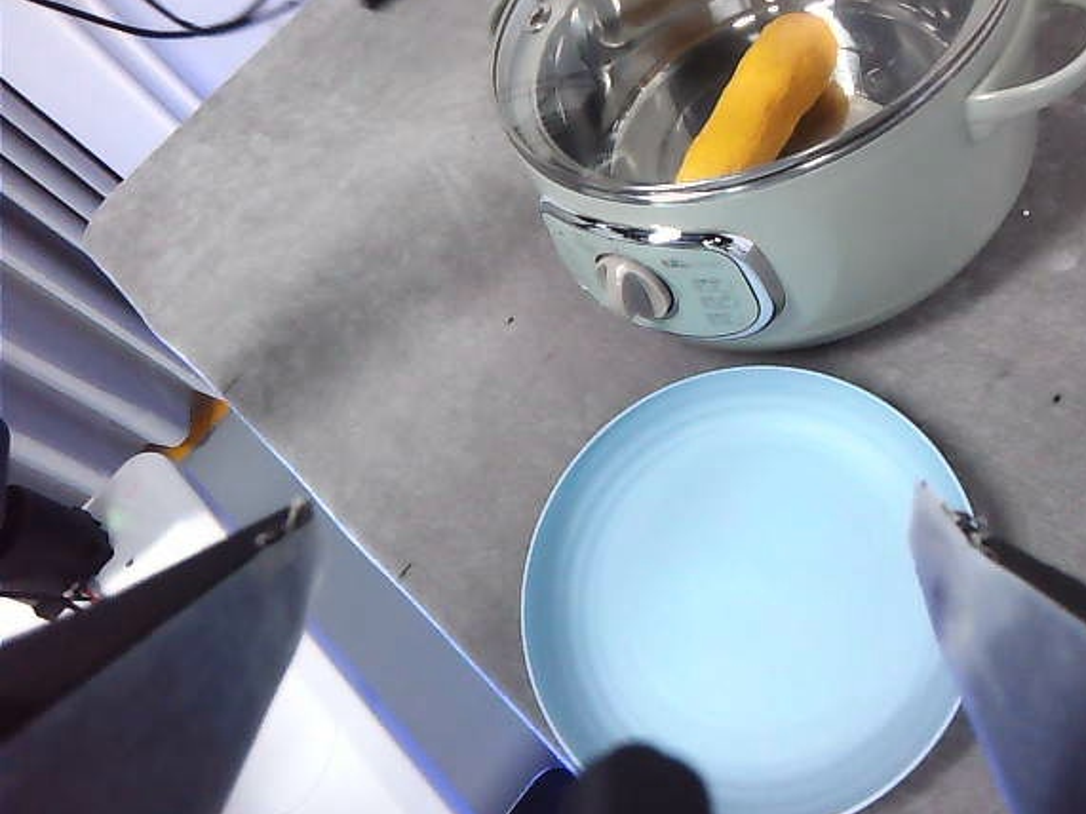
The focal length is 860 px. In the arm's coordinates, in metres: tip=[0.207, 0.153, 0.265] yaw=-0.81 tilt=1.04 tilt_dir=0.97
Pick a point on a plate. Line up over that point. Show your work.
Plate: pixel (742, 590)
Spot straight below the gripper: (828, 799)
Gap right in the image ≈ -0.026 m
Gap up in the image ≈ 0.084 m
Image right, in the arm's axes = (cos(yaw), sin(yaw)) = (cos(-0.81), sin(-0.81)) = (0.689, -0.724)
Image up, in the arm's axes = (-sin(yaw), cos(yaw)) = (0.724, 0.689)
Move = gap right * image right + gap up * image up = -0.026 * (0.689, -0.724) + 0.084 * (0.724, 0.689) = (0.043, 0.077) m
New position = tip + move = (0.207, 0.153) + (0.043, 0.077) = (0.250, 0.230) m
Length of the move = sqrt(0.043^2 + 0.077^2) = 0.088 m
Lined up already (within 0.02 m)? 0.088 >= 0.02, so no
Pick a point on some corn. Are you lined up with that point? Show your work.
Corn: pixel (761, 96)
Spot straight below the gripper: (828, 799)
Gap right in the image ≈ 0.018 m (measured parallel to the ground, though from here the point appears left of the landing spot)
Gap up in the image ≈ 0.298 m
Image right, in the arm's axes = (cos(yaw), sin(yaw)) = (cos(-0.81), sin(-0.81)) = (0.689, -0.724)
Image up, in the arm's axes = (-sin(yaw), cos(yaw)) = (0.724, 0.689)
Move = gap right * image right + gap up * image up = 0.018 * (0.689, -0.724) + 0.298 * (0.724, 0.689) = (0.228, 0.192) m
New position = tip + move = (0.207, 0.153) + (0.228, 0.192) = (0.435, 0.345) m
Length of the move = sqrt(0.228^2 + 0.192^2) = 0.298 m
Lined up (within 0.02 m)? 0.298 >= 0.02, so no
